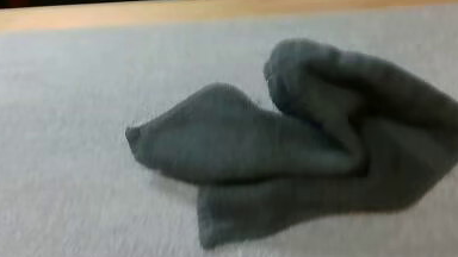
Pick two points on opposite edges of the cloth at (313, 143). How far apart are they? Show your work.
Actual size ~ 12.9 cm
Edge pixels: (267, 62), (352, 211)
Apparent size = sqrt((352 - 267)**2 + (211 - 62)**2) = 172 px
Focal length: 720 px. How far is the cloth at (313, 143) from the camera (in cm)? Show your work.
Distance = focal length * actual size / apparent size = 720 * 12.9 / 172 = 54.0 cm
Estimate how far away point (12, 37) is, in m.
0.859
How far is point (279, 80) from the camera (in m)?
0.532
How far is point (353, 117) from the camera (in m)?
0.537
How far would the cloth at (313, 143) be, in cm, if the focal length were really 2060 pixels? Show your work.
Distance = focal length * actual size / apparent size = 2060 * 12.9 / 172 = 154.5 cm
